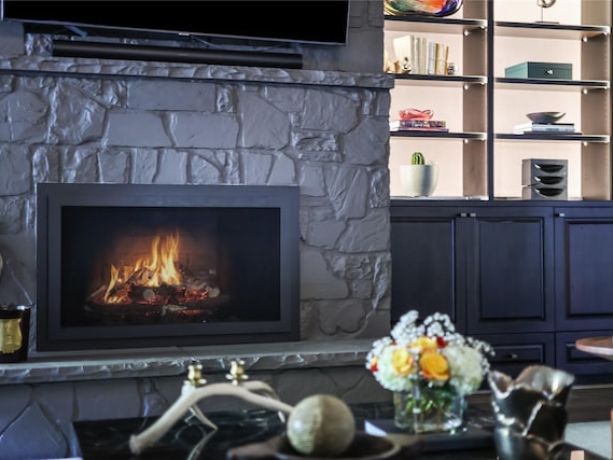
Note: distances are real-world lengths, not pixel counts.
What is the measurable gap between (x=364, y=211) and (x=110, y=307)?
3.76 ft

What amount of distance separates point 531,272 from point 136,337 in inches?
86.7

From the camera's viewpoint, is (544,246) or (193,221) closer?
(193,221)

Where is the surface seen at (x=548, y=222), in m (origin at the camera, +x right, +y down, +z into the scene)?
(1.27, -0.04, 5.04)

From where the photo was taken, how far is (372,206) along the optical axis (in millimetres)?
4164

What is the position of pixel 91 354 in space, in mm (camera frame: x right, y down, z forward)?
(-836, 485, 3730)

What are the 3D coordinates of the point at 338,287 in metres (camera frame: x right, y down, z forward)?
(0.14, 0.25, 4.12)

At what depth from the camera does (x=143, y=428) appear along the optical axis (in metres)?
2.29

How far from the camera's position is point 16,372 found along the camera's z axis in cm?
342

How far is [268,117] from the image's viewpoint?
4.00 metres

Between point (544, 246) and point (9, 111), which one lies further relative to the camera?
point (544, 246)

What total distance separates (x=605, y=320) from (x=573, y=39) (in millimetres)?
1636

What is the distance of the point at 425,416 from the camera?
2.12 metres

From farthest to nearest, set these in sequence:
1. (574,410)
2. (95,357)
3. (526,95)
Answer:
1. (526,95)
2. (574,410)
3. (95,357)

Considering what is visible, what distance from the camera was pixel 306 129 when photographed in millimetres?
4055

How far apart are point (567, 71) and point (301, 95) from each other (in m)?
1.94

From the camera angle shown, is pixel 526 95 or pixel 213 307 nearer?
pixel 213 307

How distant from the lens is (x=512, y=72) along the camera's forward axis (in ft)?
17.3

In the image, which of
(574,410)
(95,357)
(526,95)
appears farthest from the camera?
(526,95)

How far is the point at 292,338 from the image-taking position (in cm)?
405

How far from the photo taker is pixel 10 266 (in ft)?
12.3

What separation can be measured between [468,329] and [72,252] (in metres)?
2.10

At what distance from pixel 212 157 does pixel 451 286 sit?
1596 mm
